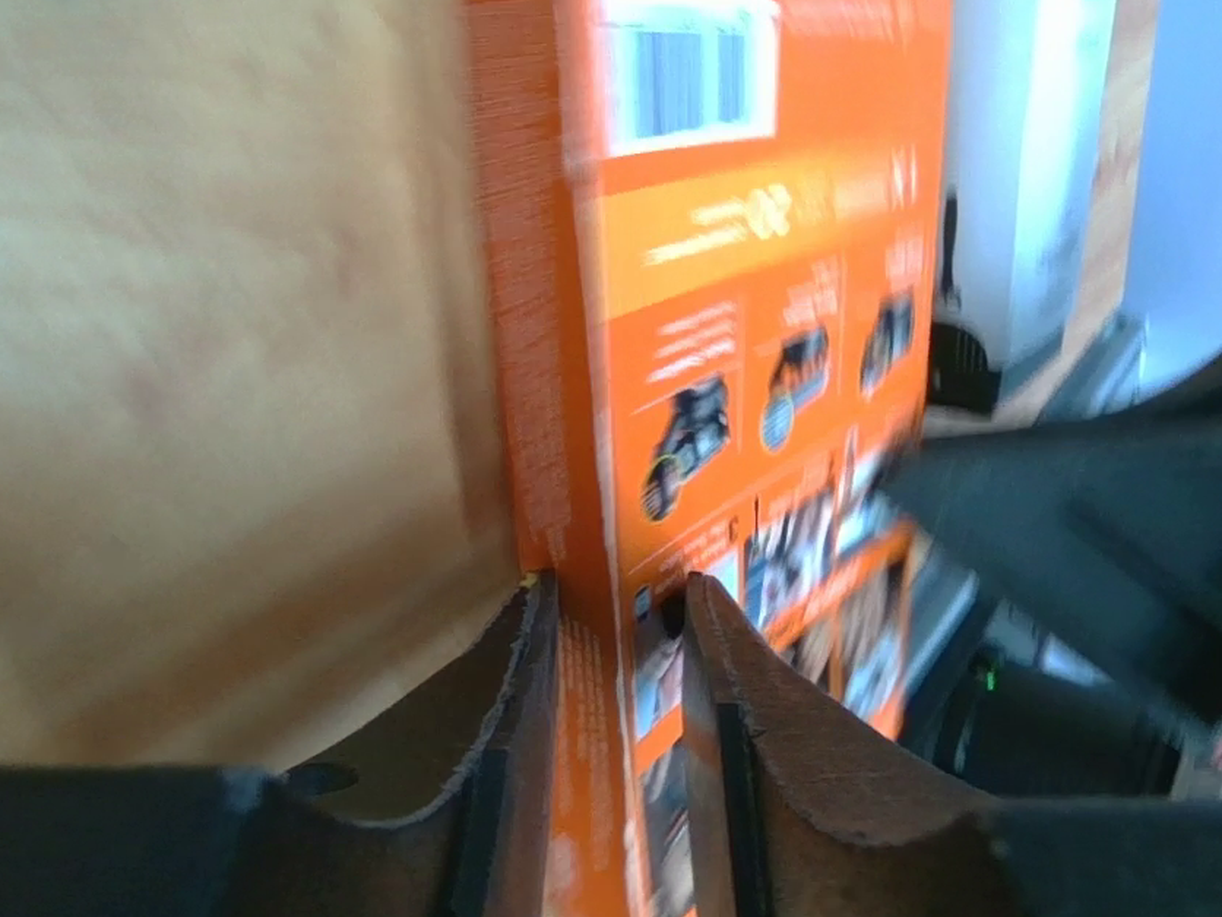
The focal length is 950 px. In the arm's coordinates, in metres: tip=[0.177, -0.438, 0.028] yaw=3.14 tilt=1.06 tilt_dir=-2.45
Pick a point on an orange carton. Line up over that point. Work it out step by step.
Orange carton: at (735, 272)
Spot straight below the gripper: (625, 599)
Error right in the image ≈ 0.010 m
Error up in the image ≈ 0.051 m
Image right, in the arm's axes = (cos(yaw), sin(yaw)) = (cos(3.14), sin(3.14)) = (-1.000, 0.002)
Image up, in the arm's axes = (-sin(yaw), cos(yaw)) = (-0.002, -1.000)
Move = error right × image right + error up × image up = 0.010 × (-1.000, 0.002) + 0.051 × (-0.002, -1.000) = (-0.010, -0.051) m
Target = tip + move = (0.177, -0.438) + (-0.010, -0.051) = (0.167, -0.489) m
Length of the move = √((-0.010)² + (-0.051)²) = 0.052 m
Lined up before the move (within 0.02 m)? 0.052 ≥ 0.02, so no
